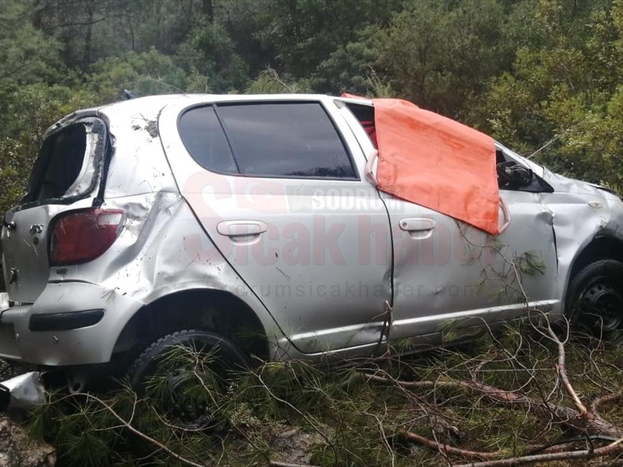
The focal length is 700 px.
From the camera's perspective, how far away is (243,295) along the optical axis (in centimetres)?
322

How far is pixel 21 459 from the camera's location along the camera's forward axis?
2949 millimetres

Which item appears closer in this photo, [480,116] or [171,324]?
[171,324]

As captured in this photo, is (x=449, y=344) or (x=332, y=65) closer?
(x=449, y=344)

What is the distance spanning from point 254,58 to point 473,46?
20.9 ft

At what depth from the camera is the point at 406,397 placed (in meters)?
3.25

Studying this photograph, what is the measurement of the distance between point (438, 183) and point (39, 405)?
2.28 meters

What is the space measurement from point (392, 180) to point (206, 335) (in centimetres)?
130

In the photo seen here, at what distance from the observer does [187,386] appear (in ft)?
9.93

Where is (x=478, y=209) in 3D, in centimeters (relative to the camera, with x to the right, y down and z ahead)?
(94, -13, 391)

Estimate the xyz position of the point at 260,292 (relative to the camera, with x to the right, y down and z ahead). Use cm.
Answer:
(-23, 27, 327)

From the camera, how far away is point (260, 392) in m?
3.15

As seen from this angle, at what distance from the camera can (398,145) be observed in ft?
12.9

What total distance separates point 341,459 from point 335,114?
1865 millimetres

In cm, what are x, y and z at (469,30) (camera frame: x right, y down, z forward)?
(202, -260, 891)

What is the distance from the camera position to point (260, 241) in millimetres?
3276

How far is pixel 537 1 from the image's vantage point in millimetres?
9206

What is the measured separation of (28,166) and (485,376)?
4.39 meters

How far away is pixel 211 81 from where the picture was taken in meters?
11.9

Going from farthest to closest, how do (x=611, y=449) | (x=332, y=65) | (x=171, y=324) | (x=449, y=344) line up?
(x=332, y=65) > (x=449, y=344) > (x=171, y=324) > (x=611, y=449)

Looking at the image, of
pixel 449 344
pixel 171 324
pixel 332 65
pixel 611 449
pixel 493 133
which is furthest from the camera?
pixel 332 65

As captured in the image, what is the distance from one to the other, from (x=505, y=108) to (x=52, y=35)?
10.7 metres
